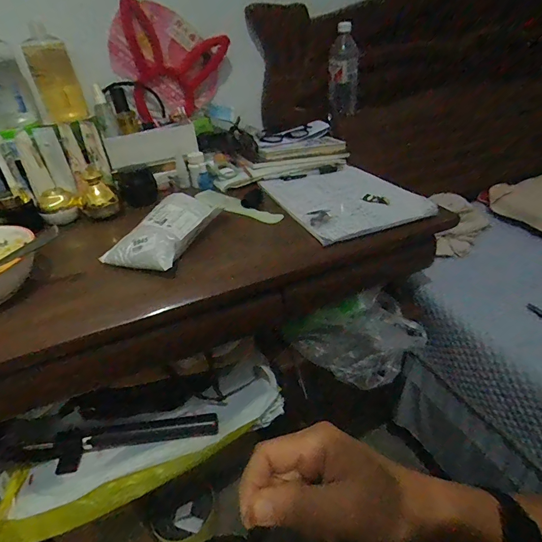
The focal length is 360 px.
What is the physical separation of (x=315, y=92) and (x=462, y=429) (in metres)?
0.89

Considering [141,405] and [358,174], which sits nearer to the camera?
[141,405]

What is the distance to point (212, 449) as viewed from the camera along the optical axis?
637mm

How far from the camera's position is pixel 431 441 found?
32.52 inches

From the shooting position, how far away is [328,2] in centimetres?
80.1

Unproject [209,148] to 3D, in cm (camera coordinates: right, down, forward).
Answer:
(-14.2, -28.2, 83.6)

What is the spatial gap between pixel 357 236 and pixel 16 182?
0.60 meters

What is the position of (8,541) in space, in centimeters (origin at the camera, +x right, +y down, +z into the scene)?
(-38.3, 39.4, 53.0)

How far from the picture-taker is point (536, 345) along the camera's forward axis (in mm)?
636

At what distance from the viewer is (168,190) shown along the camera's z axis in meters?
0.76

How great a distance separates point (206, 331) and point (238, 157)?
418 mm

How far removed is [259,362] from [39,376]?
0.36 meters

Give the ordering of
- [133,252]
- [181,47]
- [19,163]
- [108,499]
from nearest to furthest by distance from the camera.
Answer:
[133,252]
[108,499]
[19,163]
[181,47]

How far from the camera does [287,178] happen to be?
772mm

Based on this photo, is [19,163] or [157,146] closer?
[19,163]

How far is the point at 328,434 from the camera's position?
0.24 m

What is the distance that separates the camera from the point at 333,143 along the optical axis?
88.8cm

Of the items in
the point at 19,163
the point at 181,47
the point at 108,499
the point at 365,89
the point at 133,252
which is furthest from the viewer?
the point at 365,89

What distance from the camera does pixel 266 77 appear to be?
0.91 m

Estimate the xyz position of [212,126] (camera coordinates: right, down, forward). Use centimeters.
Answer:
(-13.2, -32.5, 82.0)

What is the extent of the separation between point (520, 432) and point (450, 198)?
588 mm

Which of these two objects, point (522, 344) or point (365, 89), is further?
point (365, 89)

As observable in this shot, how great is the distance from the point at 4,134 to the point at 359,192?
2.120 feet
